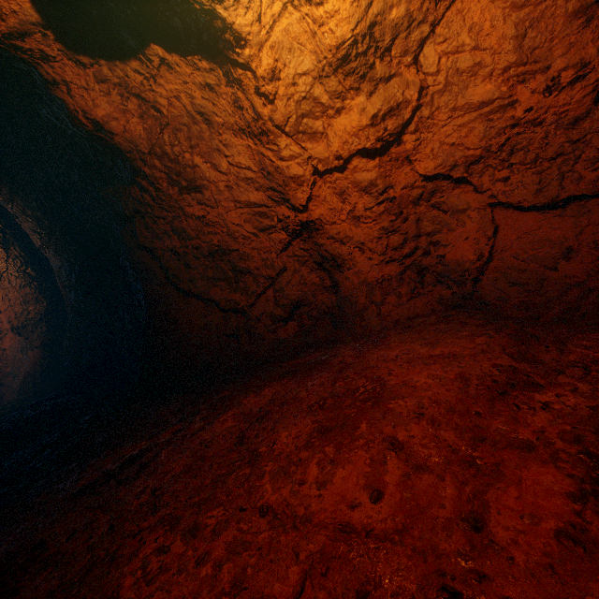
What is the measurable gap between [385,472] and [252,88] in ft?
12.8

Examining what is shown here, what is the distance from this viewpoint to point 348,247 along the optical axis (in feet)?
13.5

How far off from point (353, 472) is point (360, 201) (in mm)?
3151

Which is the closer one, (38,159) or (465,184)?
(465,184)

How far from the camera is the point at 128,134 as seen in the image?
4.20 metres

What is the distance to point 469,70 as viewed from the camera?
3133 millimetres

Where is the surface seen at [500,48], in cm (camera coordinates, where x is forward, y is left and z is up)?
(294, -197, 247)

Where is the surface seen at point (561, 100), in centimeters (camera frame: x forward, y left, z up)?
(295, -257, 196)

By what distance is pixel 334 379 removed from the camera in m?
2.91

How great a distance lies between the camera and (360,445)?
192 cm

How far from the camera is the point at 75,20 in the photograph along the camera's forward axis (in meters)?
3.26

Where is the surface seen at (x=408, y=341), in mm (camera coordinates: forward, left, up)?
(3166, -1153, -440)

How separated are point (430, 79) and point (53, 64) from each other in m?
4.37

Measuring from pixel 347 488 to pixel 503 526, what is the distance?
0.73 metres

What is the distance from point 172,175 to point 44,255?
16.6 ft

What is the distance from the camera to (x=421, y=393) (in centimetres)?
222

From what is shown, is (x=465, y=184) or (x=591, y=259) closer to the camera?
(x=591, y=259)

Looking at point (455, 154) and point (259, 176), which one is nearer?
point (455, 154)

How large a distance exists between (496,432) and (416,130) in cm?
330

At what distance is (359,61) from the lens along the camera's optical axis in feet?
10.4

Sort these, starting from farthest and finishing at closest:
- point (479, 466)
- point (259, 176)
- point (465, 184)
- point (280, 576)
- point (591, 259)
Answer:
point (259, 176) > point (465, 184) > point (591, 259) > point (479, 466) > point (280, 576)

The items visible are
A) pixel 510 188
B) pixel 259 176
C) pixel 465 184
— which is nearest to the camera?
pixel 510 188

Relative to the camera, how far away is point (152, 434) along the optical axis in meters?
3.24
